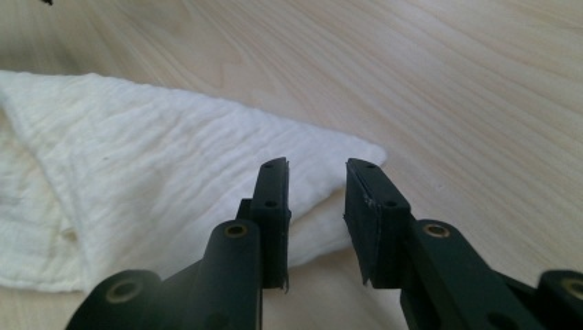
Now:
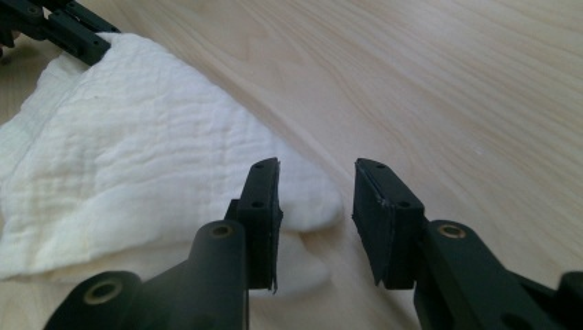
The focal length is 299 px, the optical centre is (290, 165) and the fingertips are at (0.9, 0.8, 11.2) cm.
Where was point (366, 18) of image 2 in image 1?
[337, 45]
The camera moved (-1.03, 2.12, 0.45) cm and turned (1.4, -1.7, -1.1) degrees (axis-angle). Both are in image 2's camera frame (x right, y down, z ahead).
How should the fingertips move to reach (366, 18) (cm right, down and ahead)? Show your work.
Match in image 1: (337, 45)
Lens distortion: small
With the camera's turn undone = (337, 45) rotated by (-1.4, 1.7, 1.1) degrees = (348, 54)
Shift in y = 54 - 18 = 36 px
Pixels from centre = 54 - 165 = -111 px
Depth = (focal length · move down - pixels from centre · move ahead) / shift = (299 · 2.12 - (-111) · 0.45) / 36 = (633.88 - (-49.95)) / 36 = 683.83 / 36 = 19.0 cm
Right of the camera = (x - centre x) · depth / focal length = (366 - 290) · 19.0 / 299 = 4.8 cm
Down from the camera = (y - centre y) · depth / focal length = (18 - 165) · 19.0 / 299 = -9.3 cm
Offset = (right, down, depth) - fingertips = (4.8, -9.3, 19.0) - (0.9, 0.8, 11.2) = (3.9, -10.1, 7.8) cm
Between the fingers? no
